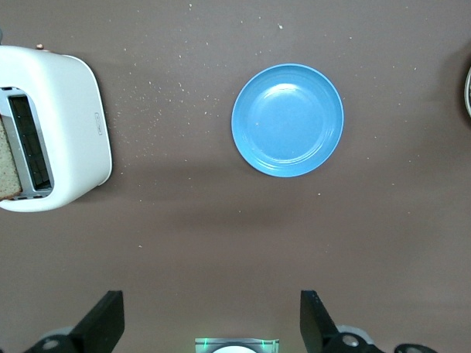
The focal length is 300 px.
Q1. In normalised coordinates running from -1 at the right edge to +1 at the left edge, is the slice located at column 1, row 185's horizontal coordinate negative or positive?
A1. positive

Q2. To centre the toaster located at column 42, row 92 in a zoomed-in view, which direction should the image itself be dragged, left or right?
A2. right

Q3. If the photo is trimmed a little at a time from the bottom, which of the toaster located at column 42, row 92 or the slice located at column 1, row 185 gets cut off first?
A3. the slice

